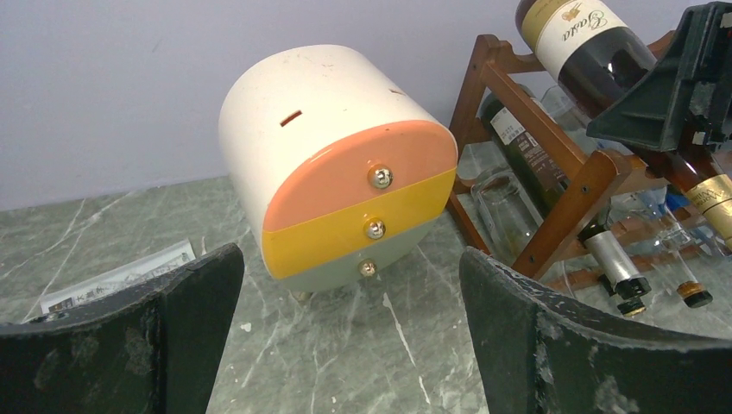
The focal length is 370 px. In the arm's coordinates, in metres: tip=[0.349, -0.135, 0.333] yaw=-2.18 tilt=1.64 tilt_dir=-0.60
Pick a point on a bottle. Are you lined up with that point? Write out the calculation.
Bottle: pixel (593, 55)
Going straight down, the gripper lands: below the image
Gap right in the image ≈ 0.220 m
Gap up in the image ≈ 0.257 m
Image right, in the arm's axes = (cos(yaw), sin(yaw)) = (cos(-2.18), sin(-2.18)) = (-0.572, -0.820)
Image up, in the arm's axes = (-sin(yaw), cos(yaw)) = (0.820, -0.572)
Move = gap right × image right + gap up × image up = 0.220 × (-0.572, -0.820) + 0.257 × (0.820, -0.572) = (0.085, -0.327) m
Goal = tip + move = (0.349, -0.135) + (0.085, -0.327) = (0.434, -0.462) m
Distance to move = √(0.085² + (-0.327)²) = 0.338 m
Lined up (within 0.02 m)? 0.338 ≥ 0.02, so no
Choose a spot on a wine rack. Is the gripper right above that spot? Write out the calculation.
Wine rack: pixel (606, 172)
Going straight down, the gripper lands: below the image
Gap right in the image ≈ 0.203 m
Gap up in the image ≈ 0.137 m
Image right, in the arm's axes = (cos(yaw), sin(yaw)) = (cos(-2.18), sin(-2.18)) = (-0.572, -0.820)
Image up, in the arm's axes = (-sin(yaw), cos(yaw)) = (0.820, -0.572)
Move = gap right × image right + gap up × image up = 0.203 × (-0.572, -0.820) + 0.137 × (0.820, -0.572) = (-0.004, -0.245) m
Goal = tip + move = (0.349, -0.135) + (-0.004, -0.245) = (0.345, -0.380) m
Distance to move = √((-0.004)² + (-0.245)²) = 0.245 m
Lined up (within 0.02 m)? 0.245 ≥ 0.02, so no
